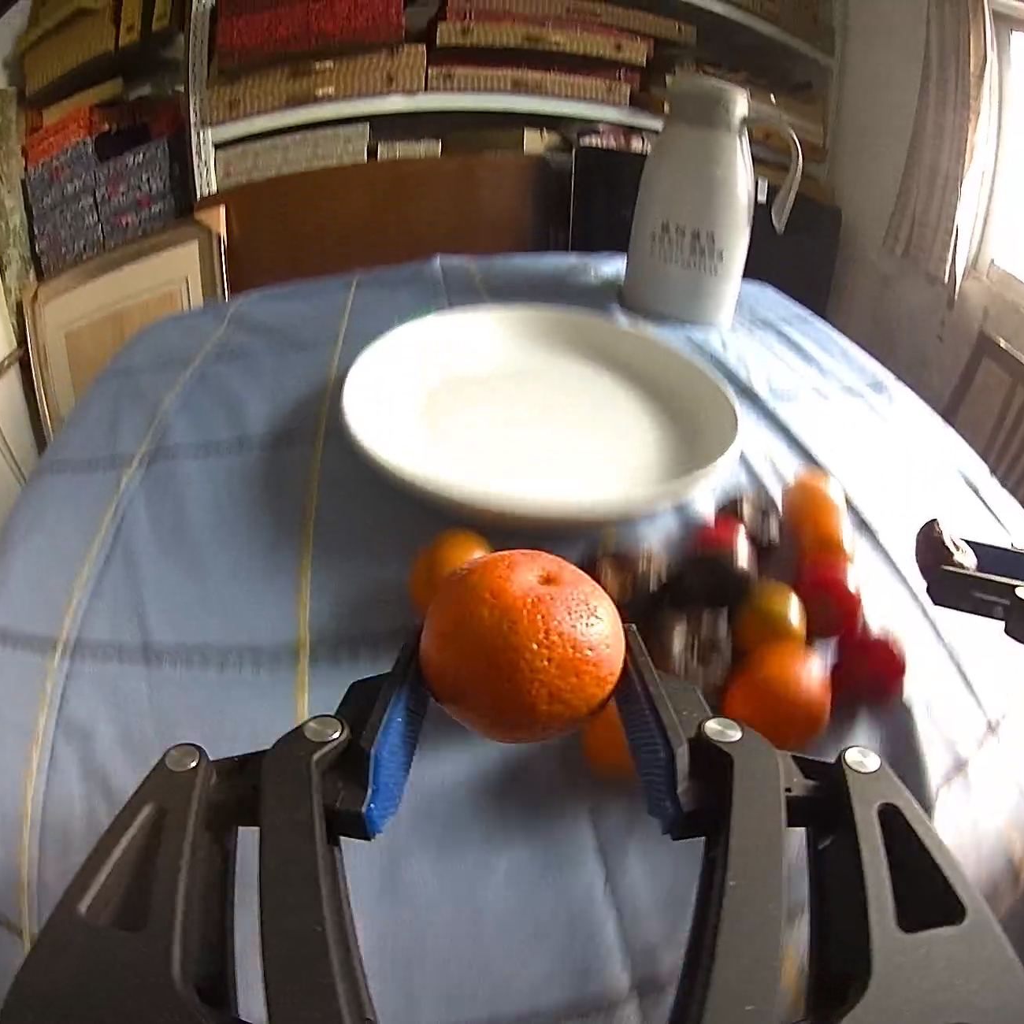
Sweeping across the image from its right edge, which of the white thermos jug or the smaller orange at [450, 549] would the gripper draw level with first?
Answer: the white thermos jug
Suppose a sheet of paper hides the photo's left half. Would most of the white thermos jug be hidden?
Answer: no
If this photo were turned upside down, which would then appear lower in it: the smaller orange at [450, 549] or the white thermos jug?
Answer: the white thermos jug
If the gripper traveled in a straight line from the camera to each object, which trip would be shorter, the white thermos jug or the large orange at [521, 648]?
Answer: the large orange
If the photo were a map with north at the top, would the white thermos jug be south of the smaller orange at [450, 549]?
Answer: no
